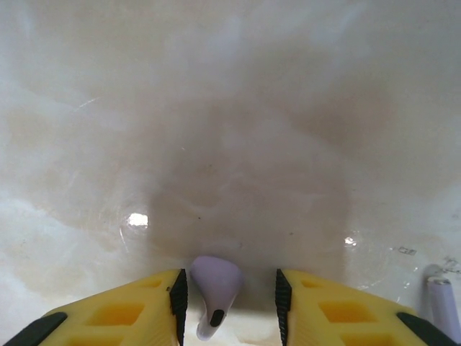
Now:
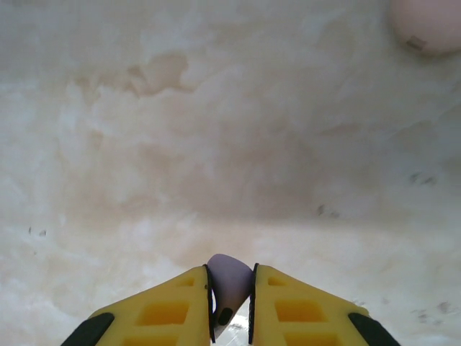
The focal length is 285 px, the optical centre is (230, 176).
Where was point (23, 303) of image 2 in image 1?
out of view
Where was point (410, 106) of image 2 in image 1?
out of view
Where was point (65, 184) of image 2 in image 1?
out of view
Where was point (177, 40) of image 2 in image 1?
out of view
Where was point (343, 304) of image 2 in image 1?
on the gripper
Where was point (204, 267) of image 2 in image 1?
on the gripper
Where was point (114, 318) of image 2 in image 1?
on the gripper
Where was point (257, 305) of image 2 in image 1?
on the gripper
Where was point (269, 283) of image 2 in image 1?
on the gripper
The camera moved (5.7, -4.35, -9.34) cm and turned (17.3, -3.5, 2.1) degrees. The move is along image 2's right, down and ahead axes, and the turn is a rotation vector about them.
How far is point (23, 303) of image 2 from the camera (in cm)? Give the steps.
Same point in image 1: out of view, so can't triangulate
Depth by eye ≈ 18.5 cm
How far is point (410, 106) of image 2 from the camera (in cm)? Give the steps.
Same point in image 1: out of view, so can't triangulate
Depth by eye ≈ 15.5 cm
